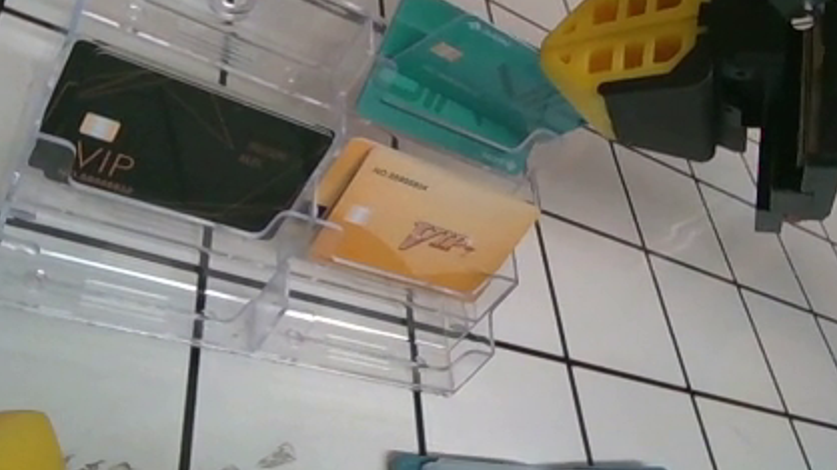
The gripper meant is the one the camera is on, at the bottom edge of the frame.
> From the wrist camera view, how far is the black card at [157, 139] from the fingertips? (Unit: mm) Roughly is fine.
204
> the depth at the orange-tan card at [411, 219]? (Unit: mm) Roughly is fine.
319
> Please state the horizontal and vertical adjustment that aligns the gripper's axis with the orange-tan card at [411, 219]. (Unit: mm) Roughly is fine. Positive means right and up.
[-14, -90]
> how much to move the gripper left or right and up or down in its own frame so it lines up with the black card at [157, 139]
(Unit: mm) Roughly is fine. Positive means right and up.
[-98, -40]
